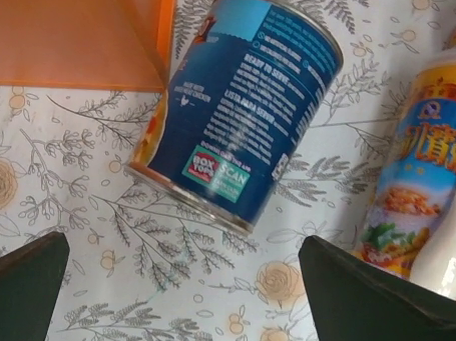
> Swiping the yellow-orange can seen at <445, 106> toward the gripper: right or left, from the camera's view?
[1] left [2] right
1
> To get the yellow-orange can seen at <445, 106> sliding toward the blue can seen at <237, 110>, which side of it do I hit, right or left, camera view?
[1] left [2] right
2
